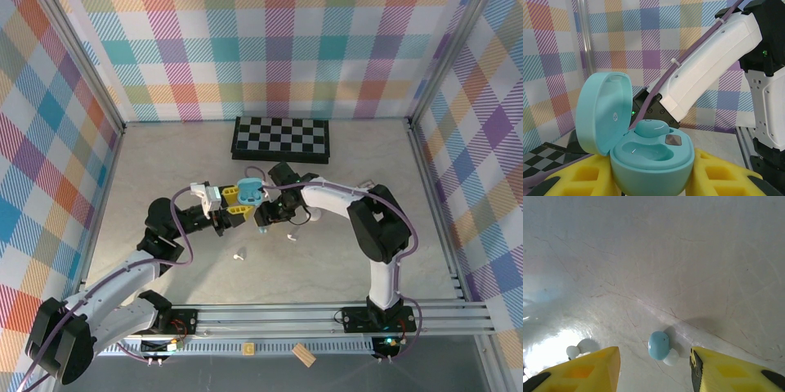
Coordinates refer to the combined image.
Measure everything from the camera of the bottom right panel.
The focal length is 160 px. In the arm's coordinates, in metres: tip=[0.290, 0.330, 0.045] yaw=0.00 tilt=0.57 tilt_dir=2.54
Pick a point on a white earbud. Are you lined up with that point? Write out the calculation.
White earbud: pixel (573, 351)
Spot straight below the gripper: (674, 335)
Error right in the picture ≈ -0.120 m
Error up in the picture ≈ -0.040 m
Picture right, in the arm's axes = (cos(yaw), sin(yaw)) = (cos(0.00), sin(0.00)) = (1.000, 0.000)
Picture up, in the arm's axes = (-sin(yaw), cos(yaw)) = (0.000, 1.000)
Move = error right × picture right + error up × picture up = -0.120 × (1.000, 0.000) + (-0.040) × (0.000, 1.000) = (-0.120, -0.040) m
New position = tip + move = (0.290, 0.330) + (-0.120, -0.040) = (0.170, 0.290) m
Length of the move = √((-0.120)² + (-0.040)²) = 0.126 m
Lined up (within 0.02 m)? 0.126 ≥ 0.02, so no
